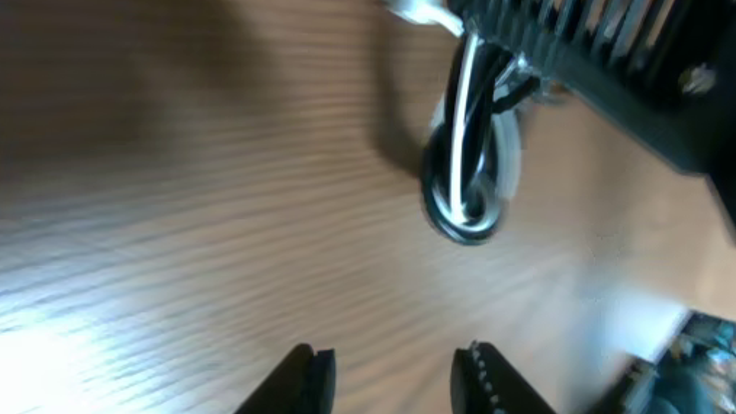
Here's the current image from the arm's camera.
Q: Of the surface at [84, 128] and the surface at [482, 272], which one is farther from the camera?
A: The surface at [482, 272].
Q: Estimate the distance from the camera to the surface at [138, 9]. Measure in millimeters.
A: Around 114 millimeters.
Q: Work out how far the surface at [312, 89] is from the camera's viewpoint. Measure in millimeters.
A: Around 153 millimeters.
Q: distance from camera to the surface at [347, 317] in millimeters?
A: Around 187 millimeters.
Q: What distance separates the surface at [153, 84] from the camera in millimeters?
A: Around 120 millimeters.
Q: Find the depth of the surface at [473, 221]. Measure in millimeters.
A: Around 189 millimeters.
